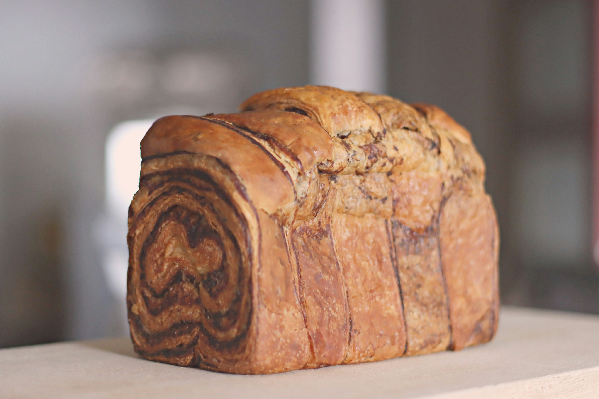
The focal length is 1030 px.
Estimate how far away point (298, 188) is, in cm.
51.3
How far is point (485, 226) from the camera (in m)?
0.603
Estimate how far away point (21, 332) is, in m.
0.670
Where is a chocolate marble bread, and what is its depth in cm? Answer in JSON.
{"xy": [310, 236], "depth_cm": 53.3}
